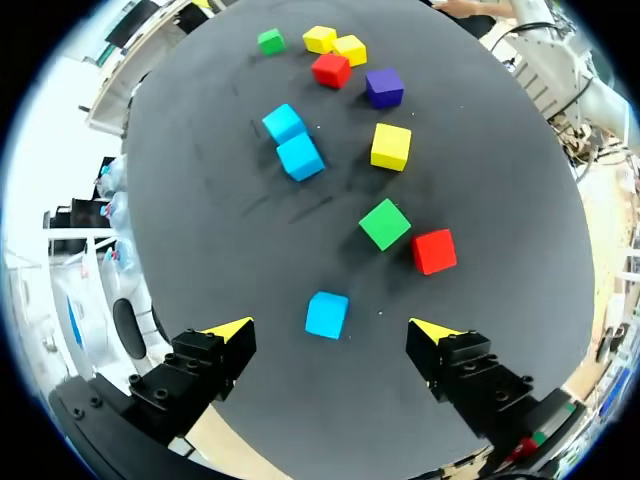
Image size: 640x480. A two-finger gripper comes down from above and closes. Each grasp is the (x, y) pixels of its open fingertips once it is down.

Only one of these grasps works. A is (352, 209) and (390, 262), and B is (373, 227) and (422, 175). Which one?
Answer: A

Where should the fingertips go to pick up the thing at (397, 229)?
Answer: [[361, 245], [405, 206]]

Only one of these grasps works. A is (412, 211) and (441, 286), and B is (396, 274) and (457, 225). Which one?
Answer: B

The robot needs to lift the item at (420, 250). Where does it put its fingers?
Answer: [[401, 258], [454, 242]]

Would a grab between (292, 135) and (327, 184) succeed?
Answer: No

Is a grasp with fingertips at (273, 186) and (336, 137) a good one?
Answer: Yes

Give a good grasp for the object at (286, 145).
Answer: [[281, 174], [329, 147]]

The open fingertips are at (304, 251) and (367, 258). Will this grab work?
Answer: No

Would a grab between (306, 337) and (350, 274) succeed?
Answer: Yes

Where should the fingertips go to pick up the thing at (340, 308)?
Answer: [[302, 304], [357, 317]]

